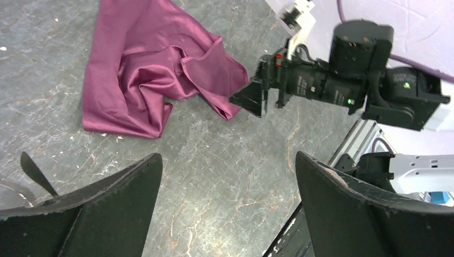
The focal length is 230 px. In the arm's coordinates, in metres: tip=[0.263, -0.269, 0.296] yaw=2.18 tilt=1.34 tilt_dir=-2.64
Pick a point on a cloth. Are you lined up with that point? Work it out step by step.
Cloth: at (159, 59)
Going straight down, the gripper lands at: (161, 206)
Offset right in the image ≈ -0.041 m
Offset up in the image ≈ 0.232 m
Image right, in the arm's axes = (cos(yaw), sin(yaw)) = (cos(2.18), sin(2.18)) = (-0.572, 0.820)
Image up, in the arm's axes = (-sin(yaw), cos(yaw)) = (-0.820, -0.572)
Move = offset right × image right + offset up × image up = -0.041 × (-0.572, 0.820) + 0.232 × (-0.820, -0.572) = (-0.167, -0.166) m
Target = tip + move = (0.263, -0.269) + (-0.167, -0.166) = (0.096, -0.435) m
Length of the move = √((-0.167)² + (-0.166)²) = 0.235 m
Lined up (within 0.02 m)? 0.235 ≥ 0.02, so no
